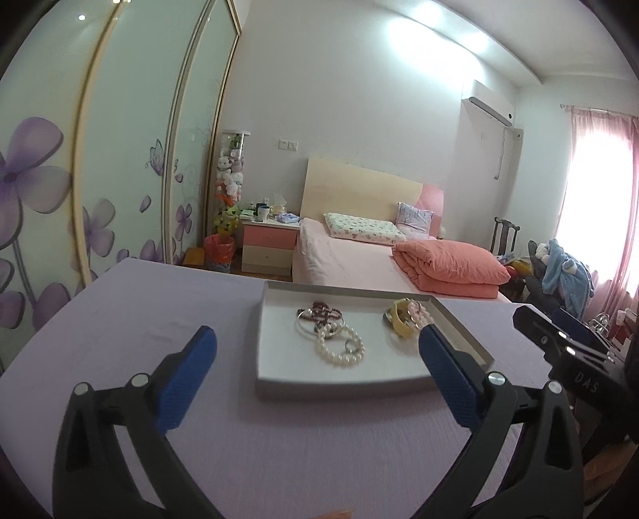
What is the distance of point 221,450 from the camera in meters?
0.153

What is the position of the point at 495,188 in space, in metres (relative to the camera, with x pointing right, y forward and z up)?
(2.308, 2.492, 0.939)

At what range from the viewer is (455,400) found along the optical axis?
7.1cm

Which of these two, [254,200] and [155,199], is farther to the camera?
[254,200]

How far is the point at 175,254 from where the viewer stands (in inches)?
58.99

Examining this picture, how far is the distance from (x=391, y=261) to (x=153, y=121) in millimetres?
1684

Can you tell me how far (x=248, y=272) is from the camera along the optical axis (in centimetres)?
204.1

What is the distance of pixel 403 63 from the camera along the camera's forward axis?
1.819 meters

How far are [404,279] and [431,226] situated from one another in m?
1.269

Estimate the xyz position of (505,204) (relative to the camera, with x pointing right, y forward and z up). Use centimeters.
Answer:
(251.0, 253.8, 75.9)

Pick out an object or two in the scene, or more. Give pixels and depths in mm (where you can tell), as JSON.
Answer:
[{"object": "yellow watch", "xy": [401, 322]}, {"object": "lavender worktop", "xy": [168, 315], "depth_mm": 303}, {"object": "pearl bracelet", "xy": [340, 347]}, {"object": "silver bangle", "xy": [308, 327]}, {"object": "shallow grey tray", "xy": [340, 383], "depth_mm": 219}]

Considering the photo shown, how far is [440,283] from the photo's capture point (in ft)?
4.157

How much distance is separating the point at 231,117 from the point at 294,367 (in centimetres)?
226.2

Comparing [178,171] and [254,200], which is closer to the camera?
[178,171]

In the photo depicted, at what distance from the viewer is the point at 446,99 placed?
200.8 cm

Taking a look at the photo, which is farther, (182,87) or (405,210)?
(405,210)

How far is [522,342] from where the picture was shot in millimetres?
379

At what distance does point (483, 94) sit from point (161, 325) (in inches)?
129.86
